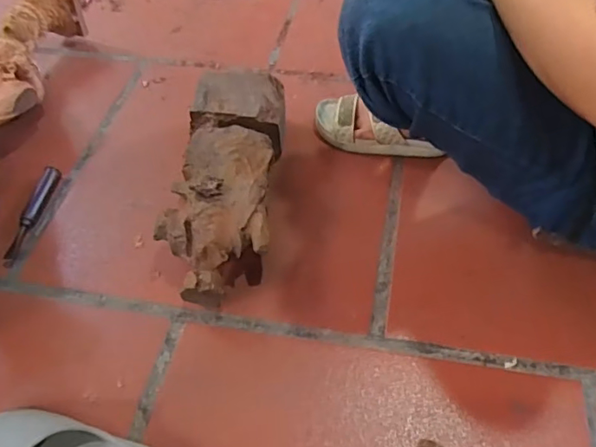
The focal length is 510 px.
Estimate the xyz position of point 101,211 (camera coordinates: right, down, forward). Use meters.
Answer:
(-0.304, -0.018, 0.816)

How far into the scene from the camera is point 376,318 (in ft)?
2.176

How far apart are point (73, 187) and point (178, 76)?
31.5 centimetres

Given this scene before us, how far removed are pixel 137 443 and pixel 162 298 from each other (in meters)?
0.199

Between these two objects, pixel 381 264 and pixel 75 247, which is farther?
pixel 75 247

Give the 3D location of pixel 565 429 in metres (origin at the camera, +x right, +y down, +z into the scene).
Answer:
(0.300, 0.231, 0.560)

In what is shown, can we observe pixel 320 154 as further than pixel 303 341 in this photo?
Yes

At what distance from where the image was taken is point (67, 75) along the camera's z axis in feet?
3.504

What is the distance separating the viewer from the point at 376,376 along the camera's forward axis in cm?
61.4

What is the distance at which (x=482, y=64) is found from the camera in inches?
16.57

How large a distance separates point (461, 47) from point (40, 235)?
0.683 m

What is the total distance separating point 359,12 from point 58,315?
1.828 feet

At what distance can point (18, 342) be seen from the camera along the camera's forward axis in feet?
2.276

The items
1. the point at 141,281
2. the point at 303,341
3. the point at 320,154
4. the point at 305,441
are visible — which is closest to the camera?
the point at 305,441

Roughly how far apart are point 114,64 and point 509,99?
2.866 feet

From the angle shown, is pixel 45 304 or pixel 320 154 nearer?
pixel 45 304

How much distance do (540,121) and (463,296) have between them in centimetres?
28.1

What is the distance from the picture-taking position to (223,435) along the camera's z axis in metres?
0.587

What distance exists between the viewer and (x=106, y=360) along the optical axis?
66.5cm

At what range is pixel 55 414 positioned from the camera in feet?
1.994

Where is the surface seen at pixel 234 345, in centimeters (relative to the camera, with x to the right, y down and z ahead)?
(-8.0, 15.5, 65.6)

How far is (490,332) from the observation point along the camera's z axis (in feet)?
2.120

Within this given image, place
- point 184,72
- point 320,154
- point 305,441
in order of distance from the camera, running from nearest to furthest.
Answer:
point 305,441, point 320,154, point 184,72
